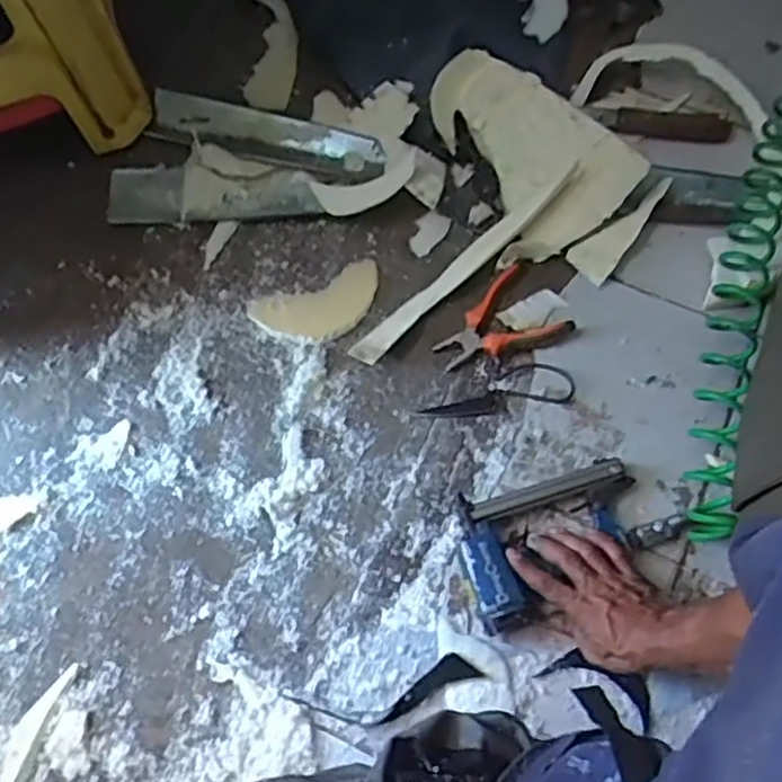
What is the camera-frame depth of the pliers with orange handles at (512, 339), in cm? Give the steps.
Edge pixels: (432, 349), (520, 270)
Physical span across the line of sight ≈ 14.0 cm
Span in pixels = √((520 - 432)² + (349 - 270)²) = 118 px
Focal length ≈ 770 px
Distance = focal length · physical span / span in pixels = 770 · 14.0 / 118 = 91.4 cm
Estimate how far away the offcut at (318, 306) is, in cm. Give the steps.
Edge pixels: (248, 318), (377, 269)
Physical span across the line of sight ≈ 16.4 cm
Span in pixels = √((377 - 248)² + (318 - 269)²) = 138 px
Distance = focal length · physical span / span in pixels = 770 · 16.4 / 138 = 91.5 cm
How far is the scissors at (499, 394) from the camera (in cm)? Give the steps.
Edge pixels: (417, 412), (576, 389)
Physical span across the line of sight ≈ 18.8 cm
Span in pixels = √((576 - 417)² + (412 - 389)²) = 161 px
Distance = focal length · physical span / span in pixels = 770 · 18.8 / 161 = 89.9 cm
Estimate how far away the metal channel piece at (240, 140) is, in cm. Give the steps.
Edge pixels: (113, 171), (383, 170)
Physical span across the line of sight ≈ 34.4 cm
Span in pixels = √((383 - 113)² + (171 - 170)²) = 270 px
Distance = focal length · physical span / span in pixels = 770 · 34.4 / 270 = 98.1 cm
